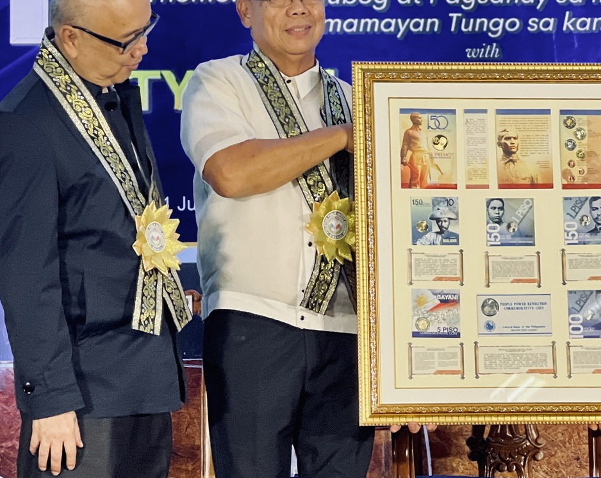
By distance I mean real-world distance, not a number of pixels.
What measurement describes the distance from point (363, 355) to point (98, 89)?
80 centimetres

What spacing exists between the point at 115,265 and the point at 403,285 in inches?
24.7

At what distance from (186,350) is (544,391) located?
5.24 ft

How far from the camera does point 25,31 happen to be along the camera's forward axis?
14.7ft

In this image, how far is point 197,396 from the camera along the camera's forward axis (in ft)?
14.8

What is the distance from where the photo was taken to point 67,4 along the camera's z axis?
3.06 m

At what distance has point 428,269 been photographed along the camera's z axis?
320 centimetres

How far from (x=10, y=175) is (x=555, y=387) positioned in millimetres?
1260

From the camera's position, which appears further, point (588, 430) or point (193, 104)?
point (588, 430)

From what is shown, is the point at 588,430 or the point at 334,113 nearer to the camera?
the point at 334,113

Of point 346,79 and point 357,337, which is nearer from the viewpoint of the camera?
point 357,337

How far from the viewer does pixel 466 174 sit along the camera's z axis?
3.26 metres

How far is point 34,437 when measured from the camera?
291 cm

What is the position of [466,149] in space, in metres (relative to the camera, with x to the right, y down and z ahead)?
(0.37, -0.20, 3.27)

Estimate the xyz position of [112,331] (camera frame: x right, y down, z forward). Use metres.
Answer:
(-0.39, 0.19, 3.03)

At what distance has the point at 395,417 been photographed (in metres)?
3.09

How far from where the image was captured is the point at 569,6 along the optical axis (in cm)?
463

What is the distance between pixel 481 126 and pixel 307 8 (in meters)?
0.47

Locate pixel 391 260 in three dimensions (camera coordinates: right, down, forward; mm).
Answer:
(195, 46, 3173)

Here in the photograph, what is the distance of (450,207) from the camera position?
324 centimetres

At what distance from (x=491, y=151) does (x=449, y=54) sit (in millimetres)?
1409
